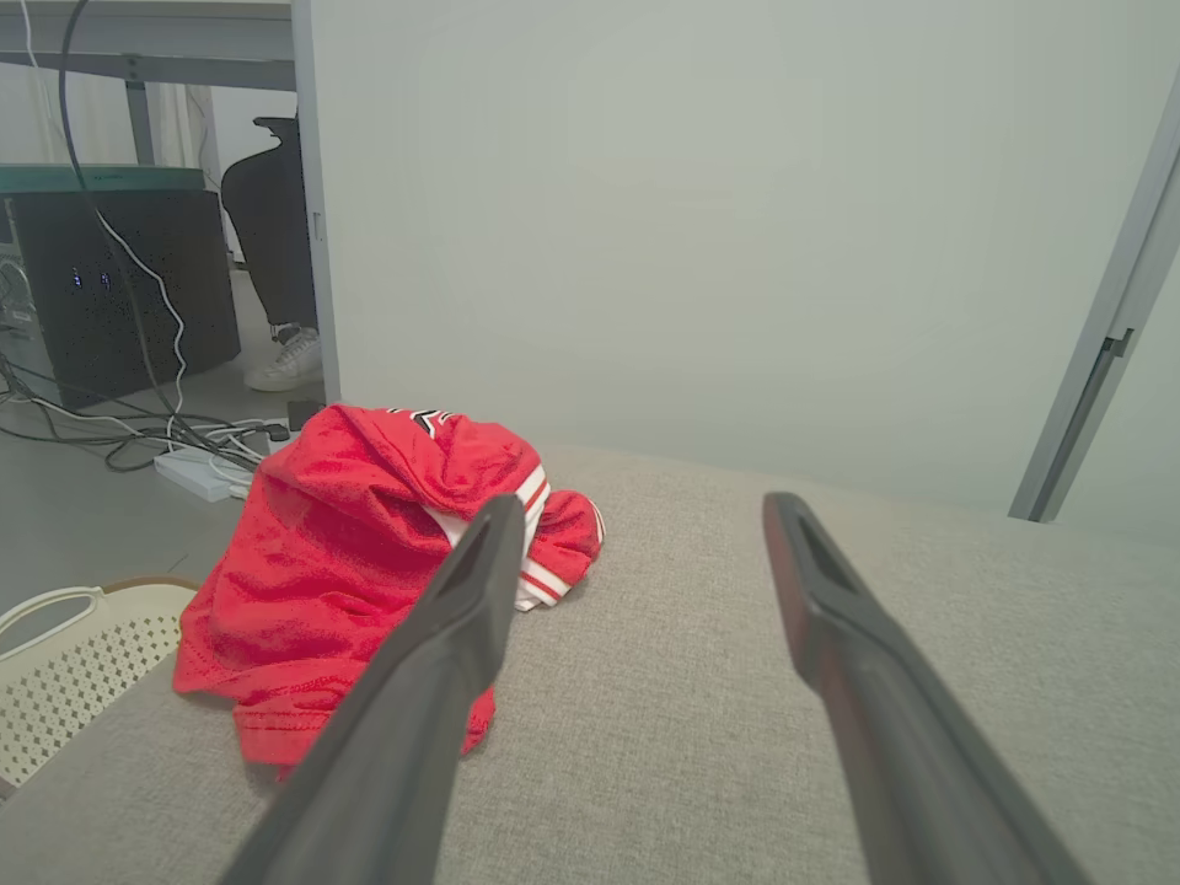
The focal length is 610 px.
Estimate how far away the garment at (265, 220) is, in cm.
148.4
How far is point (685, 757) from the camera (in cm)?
24.6
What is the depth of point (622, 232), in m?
0.738
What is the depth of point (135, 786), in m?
0.223
